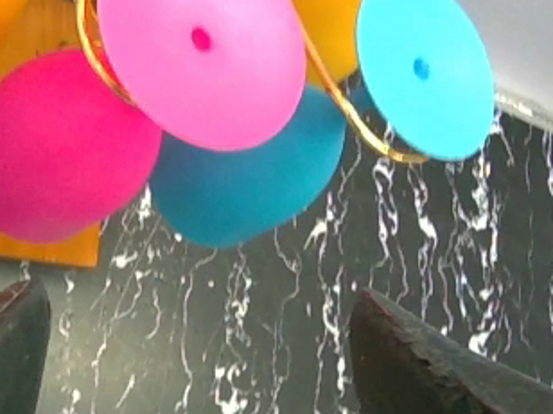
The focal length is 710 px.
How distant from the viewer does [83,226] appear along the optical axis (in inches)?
12.25

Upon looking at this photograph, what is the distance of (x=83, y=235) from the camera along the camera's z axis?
1.691ft

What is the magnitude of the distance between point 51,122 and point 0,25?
0.236 ft

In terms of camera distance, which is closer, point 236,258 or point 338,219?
point 236,258

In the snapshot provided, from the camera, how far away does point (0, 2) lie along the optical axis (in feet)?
0.959

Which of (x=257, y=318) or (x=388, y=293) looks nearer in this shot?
(x=257, y=318)

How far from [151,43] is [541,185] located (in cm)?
75.4

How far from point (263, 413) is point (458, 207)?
0.329 m

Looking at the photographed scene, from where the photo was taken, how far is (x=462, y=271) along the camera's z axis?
0.766 m

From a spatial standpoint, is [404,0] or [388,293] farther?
[388,293]

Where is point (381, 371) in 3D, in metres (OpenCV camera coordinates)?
(0.017, 0.028, 0.121)

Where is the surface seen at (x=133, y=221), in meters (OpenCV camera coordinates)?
(-0.116, 0.012, 0.565)

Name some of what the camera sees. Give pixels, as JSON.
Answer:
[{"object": "pink glass", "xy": [58, 142]}]

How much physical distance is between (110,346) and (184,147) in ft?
0.781

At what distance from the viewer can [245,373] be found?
59.5 centimetres

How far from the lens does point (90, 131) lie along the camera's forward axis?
0.266 metres

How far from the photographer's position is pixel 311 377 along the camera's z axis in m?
0.631

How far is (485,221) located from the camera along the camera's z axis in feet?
2.635
